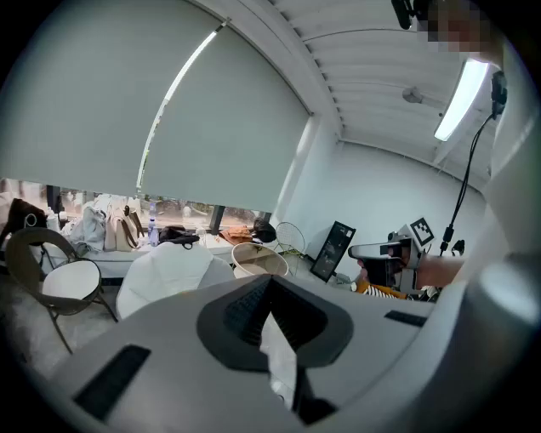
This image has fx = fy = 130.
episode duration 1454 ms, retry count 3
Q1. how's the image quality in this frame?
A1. a bit soft, with fisheye distortion

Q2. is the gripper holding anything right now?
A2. No clear object is held; there's just a pale pointed strip in front of the dark opening at the centre.

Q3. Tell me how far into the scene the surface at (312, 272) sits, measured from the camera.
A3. 2.22 metres

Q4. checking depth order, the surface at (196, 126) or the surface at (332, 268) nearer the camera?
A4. the surface at (196, 126)

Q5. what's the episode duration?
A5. 1454 ms

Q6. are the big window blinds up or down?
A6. mostly down, small gap at the bottom

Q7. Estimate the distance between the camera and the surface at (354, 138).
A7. 2.11 metres

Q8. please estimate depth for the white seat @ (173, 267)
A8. 0.74 metres

